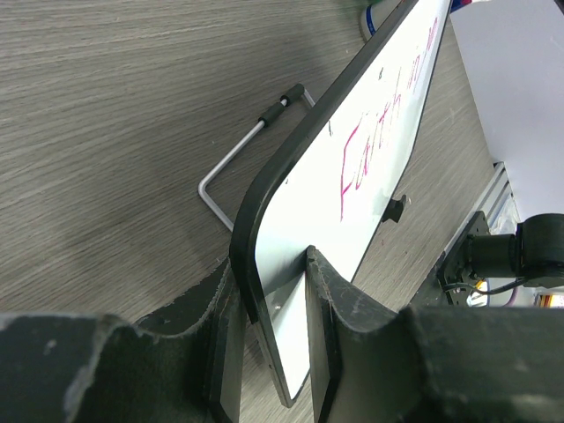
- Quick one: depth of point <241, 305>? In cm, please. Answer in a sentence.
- Judging by eye, point <241, 305> is 10.8 cm from the camera.
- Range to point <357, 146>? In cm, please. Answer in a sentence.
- Point <357, 146> has a depth from the camera of 16.3 cm.
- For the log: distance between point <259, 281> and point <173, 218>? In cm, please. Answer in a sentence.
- Taking depth into account, point <259, 281> and point <173, 218> are 13.5 cm apart.
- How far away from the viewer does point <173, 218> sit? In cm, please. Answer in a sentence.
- From the lens, point <173, 218> is about 22.3 cm away.
